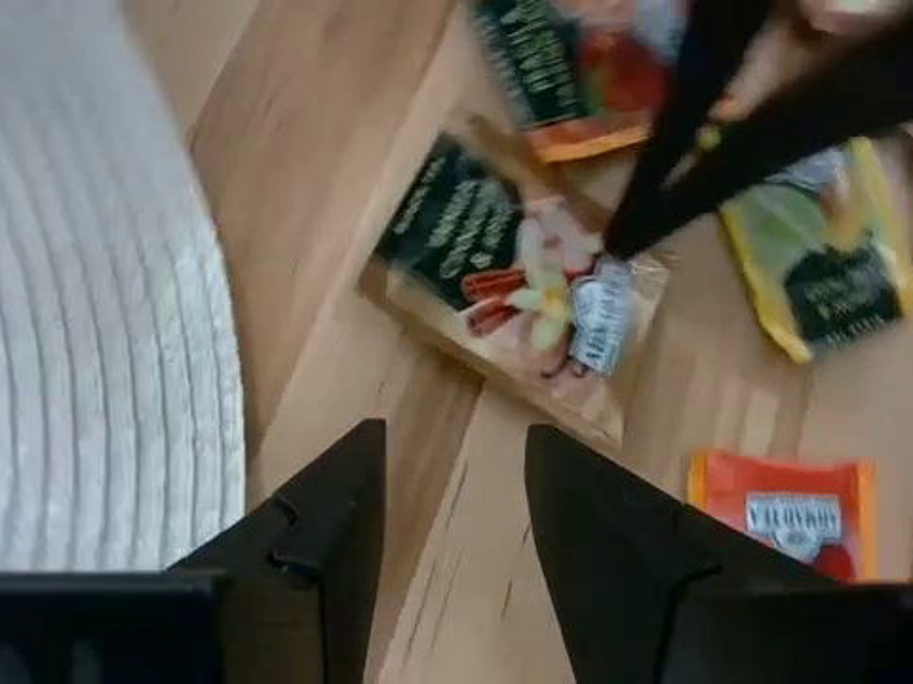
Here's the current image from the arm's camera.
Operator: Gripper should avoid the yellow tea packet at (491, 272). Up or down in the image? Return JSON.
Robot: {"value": "down"}
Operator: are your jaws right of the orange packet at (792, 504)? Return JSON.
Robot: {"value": false}
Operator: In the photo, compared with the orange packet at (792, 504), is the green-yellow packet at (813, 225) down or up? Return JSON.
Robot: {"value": "up"}
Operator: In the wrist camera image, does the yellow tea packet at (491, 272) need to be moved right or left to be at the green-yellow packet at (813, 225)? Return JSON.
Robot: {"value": "right"}
